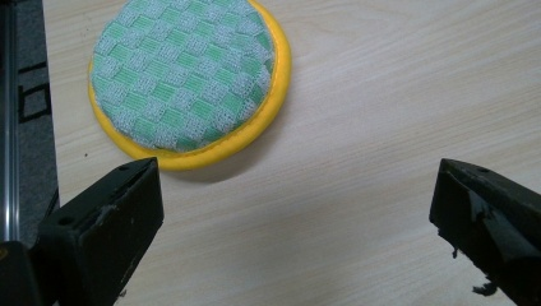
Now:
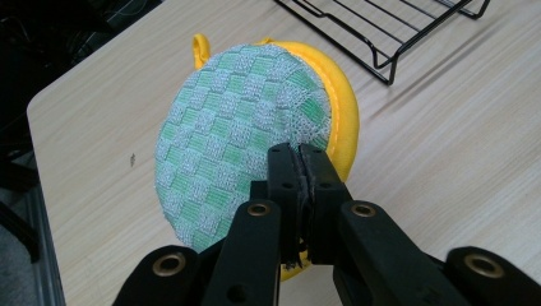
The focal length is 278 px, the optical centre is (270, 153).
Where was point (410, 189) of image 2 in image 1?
[528, 54]
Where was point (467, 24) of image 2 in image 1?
out of view
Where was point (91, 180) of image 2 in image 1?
out of view
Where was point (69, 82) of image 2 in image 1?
out of view
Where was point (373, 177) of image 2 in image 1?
[485, 30]
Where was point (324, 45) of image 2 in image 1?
out of view
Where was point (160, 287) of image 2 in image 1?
on the gripper
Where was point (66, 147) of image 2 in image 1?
out of view
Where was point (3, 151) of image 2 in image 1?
out of view
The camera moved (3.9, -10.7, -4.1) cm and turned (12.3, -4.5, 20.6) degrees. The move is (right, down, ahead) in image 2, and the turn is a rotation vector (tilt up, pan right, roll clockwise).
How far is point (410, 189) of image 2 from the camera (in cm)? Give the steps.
Same point in image 1: (528, 54)
Lens distortion: small
Corrected for the turn = (528, 54) rotated by (-12.3, 4.5, -20.6) degrees = (505, 27)
Disparity in y = 27 - 189 = -162 px
Pixels from centre = 27 - 153 = -126 px
Depth = (focal length * move down - pixels from centre * move ahead) / disparity = (278 * (-10.7) - (-126) * (-4.1)) / (-162) = (-2974.6 - 516.6) / (-162) = -3491.2 / (-162) = 21.6 cm
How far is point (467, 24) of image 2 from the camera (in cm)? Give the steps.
Same point in image 1: out of view, so can't triangulate
Estimated depth ~ 25.9 cm
